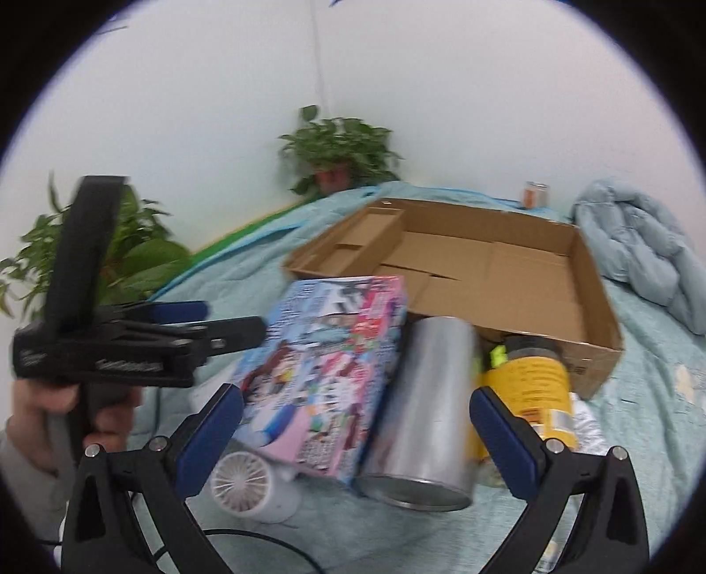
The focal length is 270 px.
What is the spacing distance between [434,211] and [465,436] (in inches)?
18.85

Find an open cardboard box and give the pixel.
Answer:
(591, 283)

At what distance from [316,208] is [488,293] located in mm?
546

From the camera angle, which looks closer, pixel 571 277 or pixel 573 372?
pixel 573 372

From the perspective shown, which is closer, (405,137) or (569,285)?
(569,285)

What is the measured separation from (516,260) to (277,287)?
430 mm

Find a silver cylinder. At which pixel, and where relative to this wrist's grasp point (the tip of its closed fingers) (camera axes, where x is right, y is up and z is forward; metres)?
[424,411], offset (0.043, -0.031, 0.030)

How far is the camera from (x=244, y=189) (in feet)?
2.67

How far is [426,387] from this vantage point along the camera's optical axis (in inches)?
6.89

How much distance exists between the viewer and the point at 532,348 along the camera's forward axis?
179 millimetres

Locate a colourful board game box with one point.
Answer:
(327,367)

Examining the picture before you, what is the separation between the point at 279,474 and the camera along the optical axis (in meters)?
0.15

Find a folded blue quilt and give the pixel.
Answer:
[640, 247]

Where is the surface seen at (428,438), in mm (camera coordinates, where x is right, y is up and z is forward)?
(43, -79, 143)

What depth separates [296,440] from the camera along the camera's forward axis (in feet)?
0.47

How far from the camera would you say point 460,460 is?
13.1 cm

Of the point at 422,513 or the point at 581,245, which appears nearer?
the point at 422,513

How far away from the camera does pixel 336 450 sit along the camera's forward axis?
0.447ft

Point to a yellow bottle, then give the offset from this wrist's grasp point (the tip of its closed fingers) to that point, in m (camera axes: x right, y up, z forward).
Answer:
(530, 389), offset (0.118, -0.022, 0.023)

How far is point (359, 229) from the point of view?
49.3 centimetres

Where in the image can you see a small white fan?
(247, 481)

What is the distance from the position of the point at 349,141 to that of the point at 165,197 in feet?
2.01

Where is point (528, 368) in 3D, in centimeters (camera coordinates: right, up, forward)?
(12.6, -4.7, 16.6)
